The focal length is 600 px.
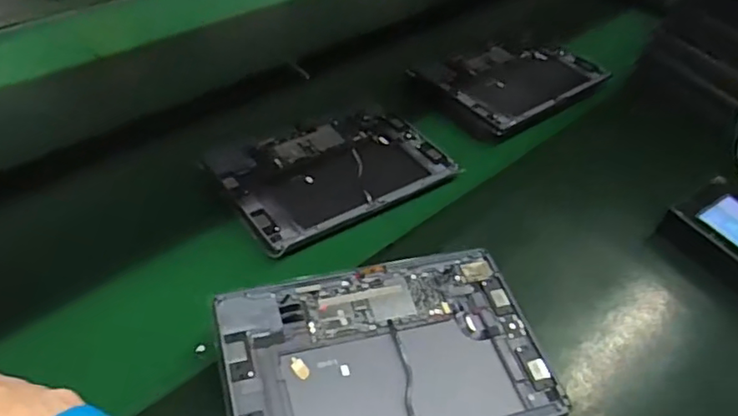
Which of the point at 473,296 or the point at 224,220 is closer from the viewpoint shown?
the point at 473,296

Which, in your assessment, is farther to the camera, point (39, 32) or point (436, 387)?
point (39, 32)

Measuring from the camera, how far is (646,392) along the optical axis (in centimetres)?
67.3

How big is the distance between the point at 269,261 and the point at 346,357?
151 millimetres

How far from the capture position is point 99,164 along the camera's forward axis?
679mm

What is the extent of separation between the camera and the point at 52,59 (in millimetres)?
936

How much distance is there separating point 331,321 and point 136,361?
169 millimetres

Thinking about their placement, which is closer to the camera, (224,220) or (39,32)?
(224,220)

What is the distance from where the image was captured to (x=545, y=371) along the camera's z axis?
1.636 feet

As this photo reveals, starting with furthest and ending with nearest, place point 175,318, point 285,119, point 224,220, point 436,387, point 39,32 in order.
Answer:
point 39,32 → point 285,119 → point 224,220 → point 175,318 → point 436,387

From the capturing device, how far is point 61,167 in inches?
26.44

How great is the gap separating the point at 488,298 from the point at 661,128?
51.2 centimetres

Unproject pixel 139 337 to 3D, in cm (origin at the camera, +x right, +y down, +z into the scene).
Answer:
(-20.0, 11.2, 52.3)

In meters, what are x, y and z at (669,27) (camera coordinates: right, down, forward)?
(0.446, -0.267, 0.895)

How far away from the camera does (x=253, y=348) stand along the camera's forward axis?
0.47 meters

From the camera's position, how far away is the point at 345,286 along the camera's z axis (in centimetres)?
53.0

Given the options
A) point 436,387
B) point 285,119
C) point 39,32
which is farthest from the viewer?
point 39,32

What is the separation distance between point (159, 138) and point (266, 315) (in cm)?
31.7

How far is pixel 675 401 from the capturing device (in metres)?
0.63

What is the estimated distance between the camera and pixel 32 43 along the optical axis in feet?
3.03

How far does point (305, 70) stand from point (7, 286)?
1.577ft

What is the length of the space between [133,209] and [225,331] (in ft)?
0.78

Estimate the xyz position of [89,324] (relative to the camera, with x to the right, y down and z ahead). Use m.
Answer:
(-0.241, 0.101, 0.520)
